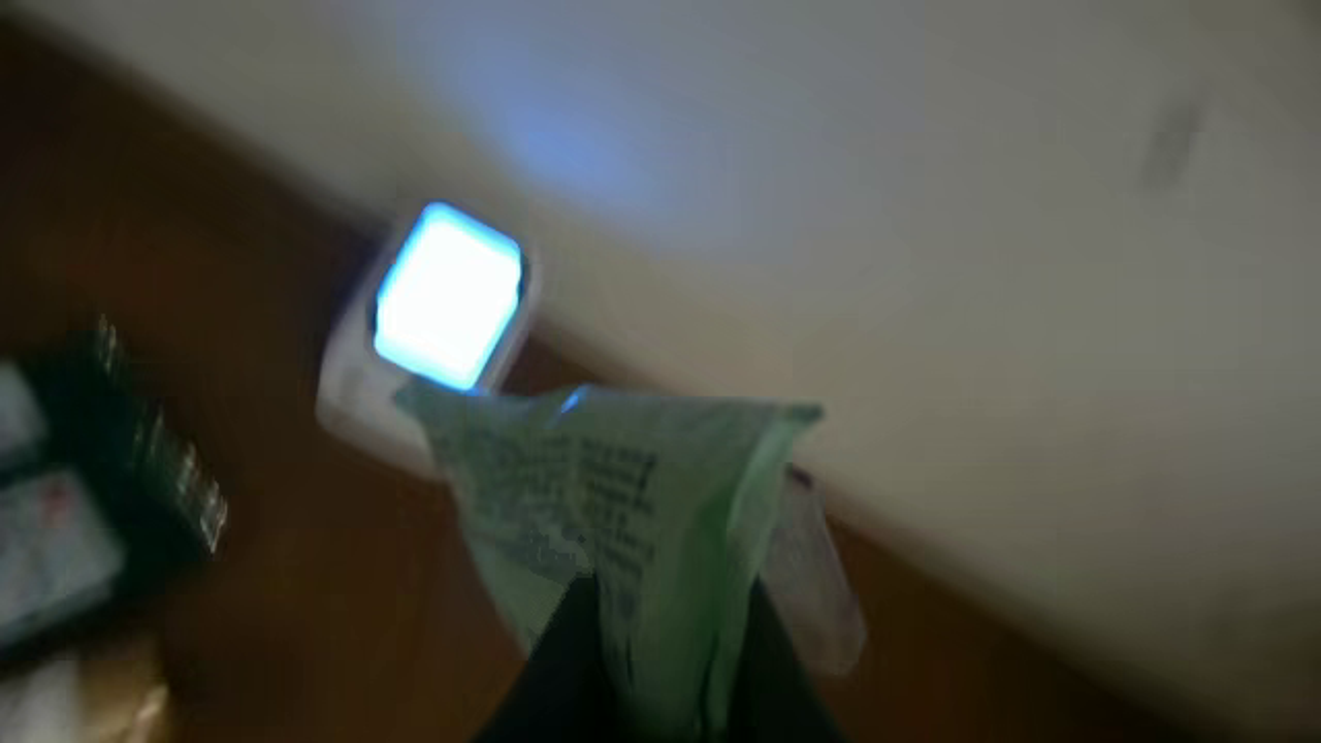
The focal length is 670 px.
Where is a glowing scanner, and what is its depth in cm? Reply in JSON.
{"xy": [446, 310], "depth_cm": 39.0}
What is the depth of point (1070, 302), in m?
0.36
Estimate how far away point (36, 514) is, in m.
0.31
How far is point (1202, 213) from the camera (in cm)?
30.5
